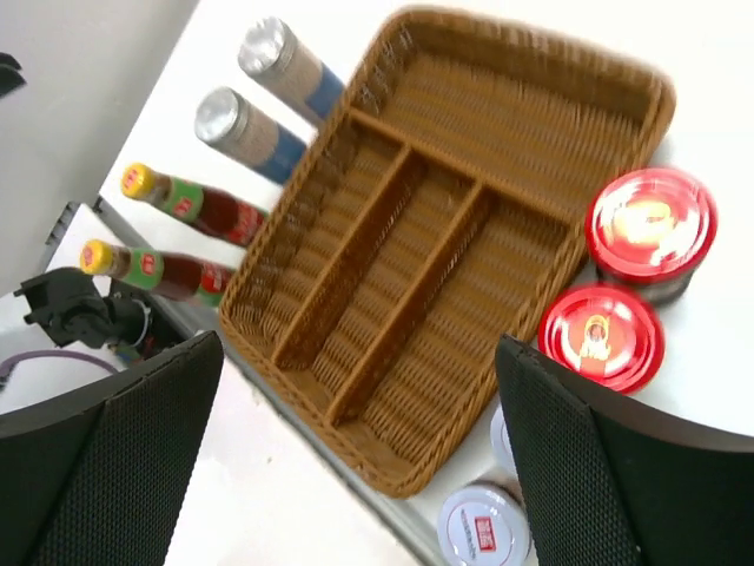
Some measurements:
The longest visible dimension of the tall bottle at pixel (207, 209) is 144 mm.
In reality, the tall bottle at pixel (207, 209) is 39 mm wide.
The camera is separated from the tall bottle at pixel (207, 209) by 466 mm.
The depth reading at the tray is 470 mm.
